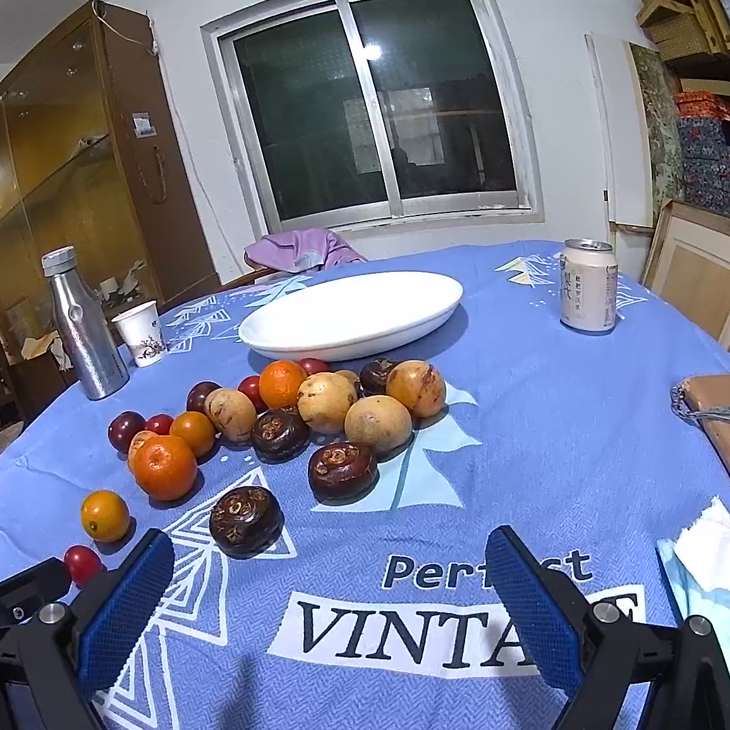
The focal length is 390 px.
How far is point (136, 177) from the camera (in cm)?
105.1
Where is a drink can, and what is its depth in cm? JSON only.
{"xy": [589, 285], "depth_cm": 30.3}
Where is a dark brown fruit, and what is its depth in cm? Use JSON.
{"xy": [246, 522], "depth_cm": 20.7}
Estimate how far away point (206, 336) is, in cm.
57.2
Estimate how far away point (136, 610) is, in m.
0.081
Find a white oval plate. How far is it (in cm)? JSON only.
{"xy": [349, 317], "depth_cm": 47.4}
